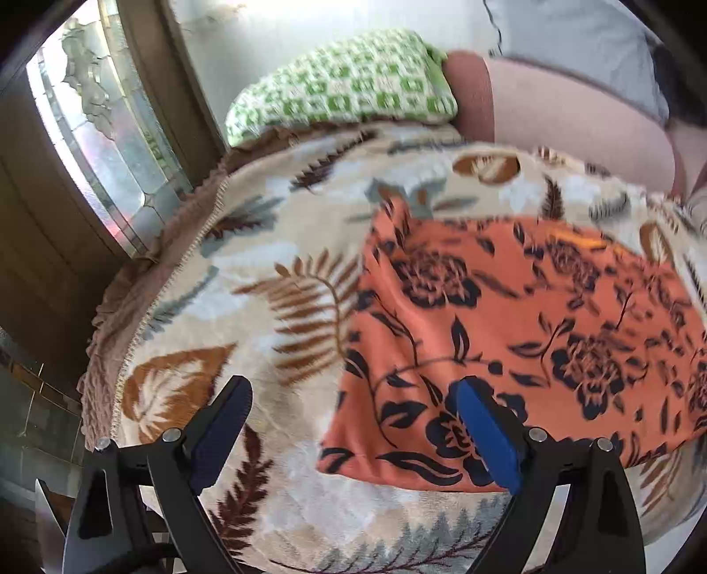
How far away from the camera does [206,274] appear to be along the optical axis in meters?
0.306

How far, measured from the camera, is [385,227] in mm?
247

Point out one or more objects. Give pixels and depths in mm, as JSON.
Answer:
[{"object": "orange floral garment", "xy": [522, 336], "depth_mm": 169}, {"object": "green checked cushion", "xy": [345, 88], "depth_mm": 403}, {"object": "leaf-patterned blanket", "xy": [230, 274], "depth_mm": 299}]

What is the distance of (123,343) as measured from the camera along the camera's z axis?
25.9cm

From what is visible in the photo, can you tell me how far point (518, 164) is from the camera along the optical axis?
0.378 meters

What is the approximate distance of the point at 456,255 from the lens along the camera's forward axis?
223 mm

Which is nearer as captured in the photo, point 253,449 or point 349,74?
point 253,449

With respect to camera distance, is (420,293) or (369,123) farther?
(369,123)

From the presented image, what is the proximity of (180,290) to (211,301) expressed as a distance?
6.8 centimetres

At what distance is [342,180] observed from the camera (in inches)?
15.09

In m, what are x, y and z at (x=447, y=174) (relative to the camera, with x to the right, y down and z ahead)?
(0.147, -0.199, 0.367)

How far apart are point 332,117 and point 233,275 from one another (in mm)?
373

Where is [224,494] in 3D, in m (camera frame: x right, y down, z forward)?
(-0.104, 0.154, 0.160)

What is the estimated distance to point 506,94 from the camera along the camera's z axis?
14.94 inches

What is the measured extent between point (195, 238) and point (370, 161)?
1.012ft

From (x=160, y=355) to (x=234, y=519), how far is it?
0.617 ft

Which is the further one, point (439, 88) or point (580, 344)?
point (439, 88)

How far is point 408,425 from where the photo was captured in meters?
0.146
